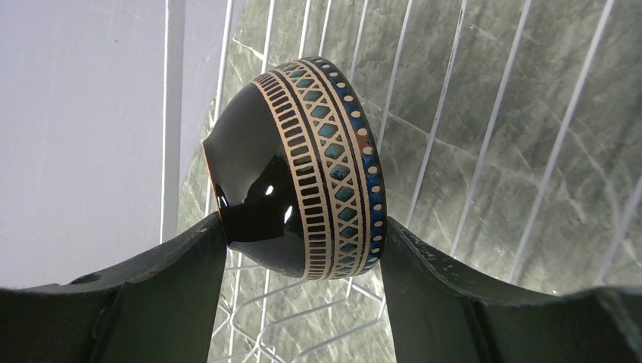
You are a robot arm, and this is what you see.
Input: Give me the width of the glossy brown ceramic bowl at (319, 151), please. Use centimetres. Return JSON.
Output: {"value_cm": 6.5}
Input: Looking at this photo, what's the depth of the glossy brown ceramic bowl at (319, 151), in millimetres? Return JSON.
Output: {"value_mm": 115}
